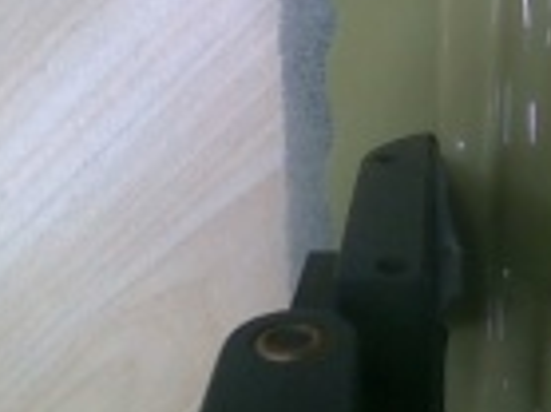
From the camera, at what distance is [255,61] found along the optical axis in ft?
0.742

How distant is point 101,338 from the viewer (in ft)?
0.817

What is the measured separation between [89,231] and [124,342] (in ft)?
0.106

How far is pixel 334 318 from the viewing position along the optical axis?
2.94 inches

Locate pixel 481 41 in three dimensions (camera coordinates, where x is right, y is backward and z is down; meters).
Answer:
(0.023, -0.093, -0.018)

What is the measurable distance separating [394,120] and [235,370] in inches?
2.09

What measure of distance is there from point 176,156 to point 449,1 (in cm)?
14.8

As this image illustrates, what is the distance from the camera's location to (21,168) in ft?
0.788

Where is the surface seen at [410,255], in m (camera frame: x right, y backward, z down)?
(0.012, -0.077, 0.004)

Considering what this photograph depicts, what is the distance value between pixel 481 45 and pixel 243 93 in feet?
0.458

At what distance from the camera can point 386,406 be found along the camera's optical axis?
77mm

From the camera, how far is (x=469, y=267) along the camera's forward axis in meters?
0.099

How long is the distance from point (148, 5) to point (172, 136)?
0.034 meters

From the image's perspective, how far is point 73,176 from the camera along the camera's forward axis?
0.239 meters

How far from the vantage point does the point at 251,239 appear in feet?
0.779

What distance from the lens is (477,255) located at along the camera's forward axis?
9.8cm

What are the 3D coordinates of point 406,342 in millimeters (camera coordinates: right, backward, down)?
(12, -75, 12)
